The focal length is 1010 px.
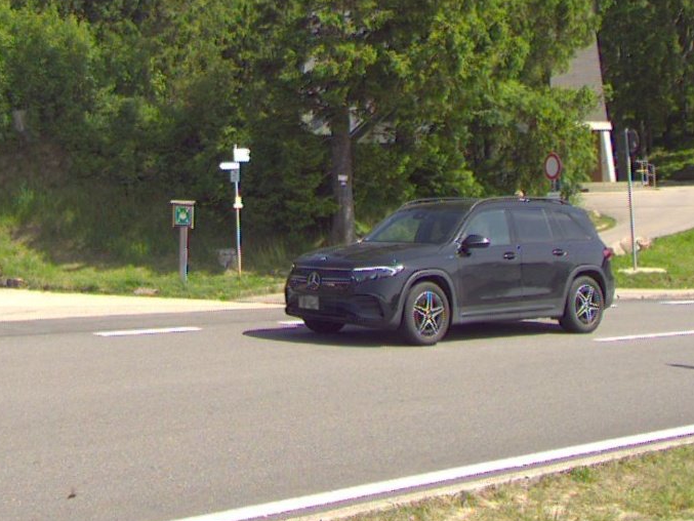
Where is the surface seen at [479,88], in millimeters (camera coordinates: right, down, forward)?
(3413, -4463, 28644)

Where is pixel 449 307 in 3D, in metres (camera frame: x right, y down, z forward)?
(1.11, 0.51, 12.36)

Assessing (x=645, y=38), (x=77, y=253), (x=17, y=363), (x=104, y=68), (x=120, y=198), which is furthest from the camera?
(x=645, y=38)

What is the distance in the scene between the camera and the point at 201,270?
2475 centimetres

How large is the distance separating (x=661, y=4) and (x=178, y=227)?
160ft

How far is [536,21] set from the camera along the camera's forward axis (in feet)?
110

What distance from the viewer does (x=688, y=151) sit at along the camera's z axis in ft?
253

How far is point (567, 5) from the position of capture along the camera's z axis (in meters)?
32.4

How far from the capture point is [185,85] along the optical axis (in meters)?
32.0

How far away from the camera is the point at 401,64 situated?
24.2 m

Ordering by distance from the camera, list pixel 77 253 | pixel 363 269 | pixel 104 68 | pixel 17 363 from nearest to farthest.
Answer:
pixel 17 363, pixel 363 269, pixel 77 253, pixel 104 68

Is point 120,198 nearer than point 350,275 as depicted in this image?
No

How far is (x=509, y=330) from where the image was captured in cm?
1298

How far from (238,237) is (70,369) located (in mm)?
18635

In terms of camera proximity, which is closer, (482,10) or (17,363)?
(17,363)

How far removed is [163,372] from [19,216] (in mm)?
20460

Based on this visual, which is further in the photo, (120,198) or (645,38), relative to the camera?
(645,38)

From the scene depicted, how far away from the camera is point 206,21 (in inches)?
2781

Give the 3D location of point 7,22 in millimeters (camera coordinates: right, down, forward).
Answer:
(-10874, -7459, 31110)

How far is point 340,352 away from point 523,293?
3705mm

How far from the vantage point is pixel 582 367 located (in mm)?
10049

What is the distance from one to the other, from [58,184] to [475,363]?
21.4 metres

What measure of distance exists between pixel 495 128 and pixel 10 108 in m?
17.2
